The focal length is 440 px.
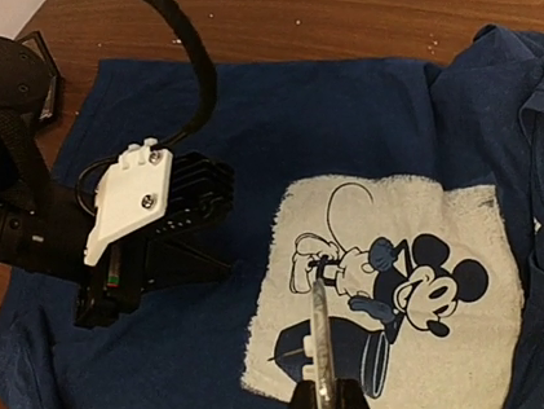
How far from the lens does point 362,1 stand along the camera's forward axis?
1.367ft

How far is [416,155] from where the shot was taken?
0.303m

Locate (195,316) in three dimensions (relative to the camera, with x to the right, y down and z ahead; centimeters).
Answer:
(-5.7, 8.3, 31.7)

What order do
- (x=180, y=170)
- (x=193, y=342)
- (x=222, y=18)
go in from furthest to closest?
(x=222, y=18)
(x=193, y=342)
(x=180, y=170)

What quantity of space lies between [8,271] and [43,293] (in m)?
0.066

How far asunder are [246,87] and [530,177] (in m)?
0.260

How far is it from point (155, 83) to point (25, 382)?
0.314 meters

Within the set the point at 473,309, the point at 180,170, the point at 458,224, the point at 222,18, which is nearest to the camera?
the point at 180,170

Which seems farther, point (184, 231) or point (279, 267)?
point (279, 267)

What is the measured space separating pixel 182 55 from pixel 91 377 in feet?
1.086

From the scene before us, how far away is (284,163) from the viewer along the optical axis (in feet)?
1.152

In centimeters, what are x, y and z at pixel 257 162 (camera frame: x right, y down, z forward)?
(-1.2, -3.4, 35.9)

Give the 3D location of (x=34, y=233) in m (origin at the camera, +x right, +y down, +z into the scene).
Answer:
(-0.132, 0.018, 0.219)

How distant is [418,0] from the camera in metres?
0.398

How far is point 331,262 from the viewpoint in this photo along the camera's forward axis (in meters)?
0.305

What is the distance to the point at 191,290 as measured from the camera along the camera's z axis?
0.326m

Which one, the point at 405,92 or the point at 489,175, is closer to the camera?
the point at 489,175

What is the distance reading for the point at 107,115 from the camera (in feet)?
1.441

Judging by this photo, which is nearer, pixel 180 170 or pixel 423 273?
pixel 180 170

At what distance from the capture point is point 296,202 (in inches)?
13.06

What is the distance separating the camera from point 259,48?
16.69 inches

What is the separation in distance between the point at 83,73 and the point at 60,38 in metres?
0.122

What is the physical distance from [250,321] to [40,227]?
155 mm
